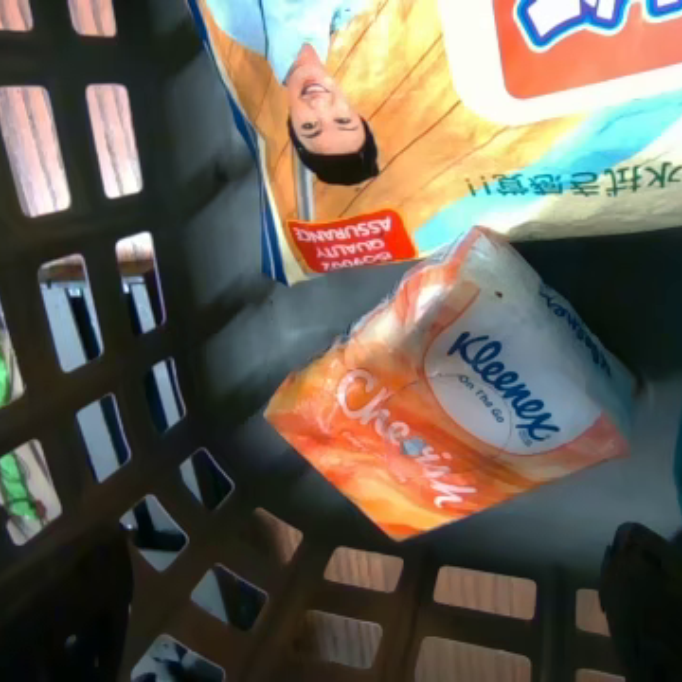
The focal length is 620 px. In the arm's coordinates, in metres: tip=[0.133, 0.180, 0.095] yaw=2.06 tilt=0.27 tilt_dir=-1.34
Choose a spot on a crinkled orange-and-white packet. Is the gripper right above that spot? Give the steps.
Crinkled orange-and-white packet: pixel (461, 404)
Going straight down, the gripper lands at: (412, 420)
Error right in the image ≈ 0.010 m
Error up in the image ≈ 0.007 m
Image right, in the arm's axes = (cos(yaw), sin(yaw)) = (cos(2.06), sin(2.06)) = (-0.470, 0.883)
Image up, in the arm's axes = (-sin(yaw), cos(yaw)) = (-0.883, -0.470)
Move = error right × image right + error up × image up = 0.010 × (-0.470, 0.883) + 0.007 × (-0.883, -0.470) = (-0.011, 0.006) m
Target = tip + move = (0.133, 0.180) + (-0.011, 0.006) = (0.122, 0.186) m
Length of the move = √((-0.011)² + 0.006²) = 0.013 m
Lined up (within 0.02 m)? 0.013 < 0.02, so yes
